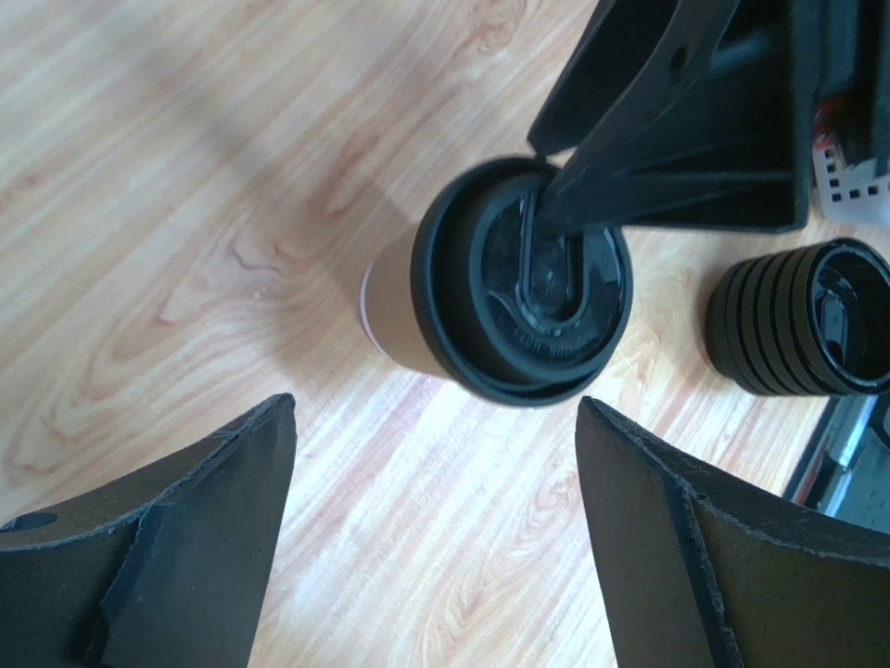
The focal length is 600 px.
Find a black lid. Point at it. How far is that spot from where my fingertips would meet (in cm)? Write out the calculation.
Where the fingertips would meet: pixel (434, 416), depth ≈ 14.9 cm
Black lid: pixel (522, 304), depth ≈ 19.6 cm
Ahead = object depth − fingertip depth = 19.6 − 14.9 = 4.7 cm
Right of the fingertips ≈ 2.8 cm
Down from the fingertips ≈ -3.0 cm
Total distance = √(ahead² + right² + down²) = √(4.7² + 2.8² + (-3.0)²) = 6.2 cm
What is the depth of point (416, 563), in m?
0.292
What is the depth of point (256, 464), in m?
0.117
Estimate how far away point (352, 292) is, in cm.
27.9
